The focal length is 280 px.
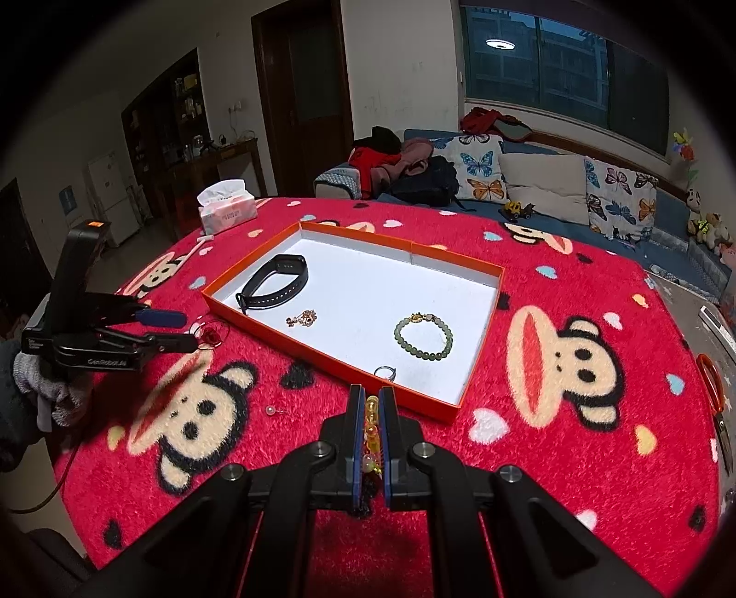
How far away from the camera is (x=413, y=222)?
449 mm

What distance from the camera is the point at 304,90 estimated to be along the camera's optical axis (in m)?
1.876

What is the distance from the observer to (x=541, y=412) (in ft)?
0.629

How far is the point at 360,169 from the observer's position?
4.436ft

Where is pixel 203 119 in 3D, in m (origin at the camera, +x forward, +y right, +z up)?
(2.116, -1.807, 2.162)

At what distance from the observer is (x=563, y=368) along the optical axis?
0.219 metres

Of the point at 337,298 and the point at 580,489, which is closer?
the point at 580,489

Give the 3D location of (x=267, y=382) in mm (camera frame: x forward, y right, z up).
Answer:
(235, -90, -57)

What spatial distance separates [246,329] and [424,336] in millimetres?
181

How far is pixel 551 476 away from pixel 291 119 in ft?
9.450

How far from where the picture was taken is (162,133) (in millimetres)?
2715

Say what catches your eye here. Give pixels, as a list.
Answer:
- colourful beaded bracelet [371, 428]
- hoops [209, 336]

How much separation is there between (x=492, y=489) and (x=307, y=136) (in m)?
2.694

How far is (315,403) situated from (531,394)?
182 millimetres

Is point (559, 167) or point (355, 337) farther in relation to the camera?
point (559, 167)

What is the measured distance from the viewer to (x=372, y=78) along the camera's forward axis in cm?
148.8

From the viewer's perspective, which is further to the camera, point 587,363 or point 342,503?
point 587,363

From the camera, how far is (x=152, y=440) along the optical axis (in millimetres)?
185
